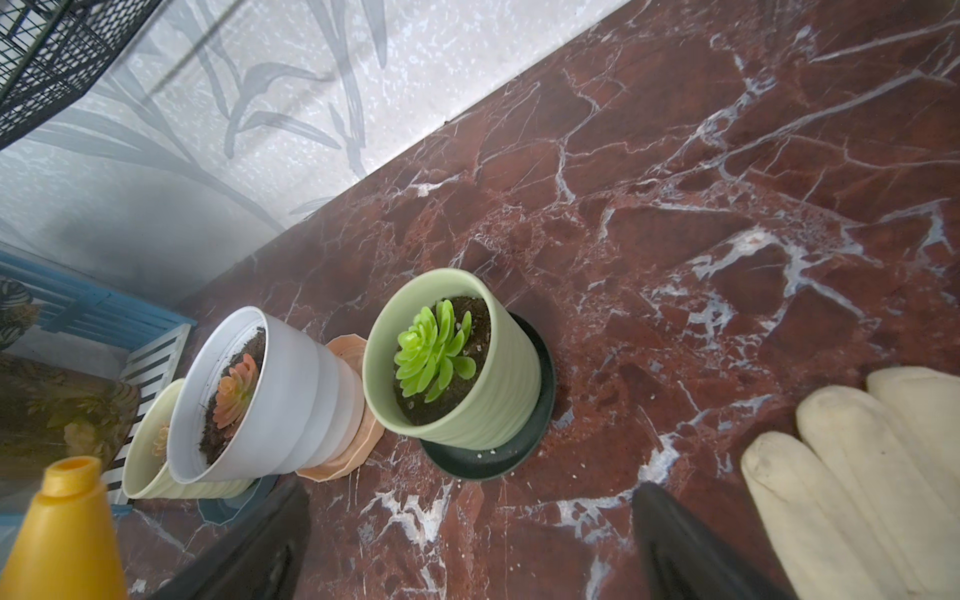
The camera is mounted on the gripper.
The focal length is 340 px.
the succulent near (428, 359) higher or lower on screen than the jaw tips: higher
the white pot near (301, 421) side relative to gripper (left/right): left
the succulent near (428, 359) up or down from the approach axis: down
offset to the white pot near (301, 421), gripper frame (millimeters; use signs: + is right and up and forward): [-132, -108, 133]
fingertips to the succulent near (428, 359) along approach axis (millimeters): 116
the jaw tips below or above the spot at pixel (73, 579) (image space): above
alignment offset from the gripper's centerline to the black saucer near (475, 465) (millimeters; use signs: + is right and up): [4, -130]
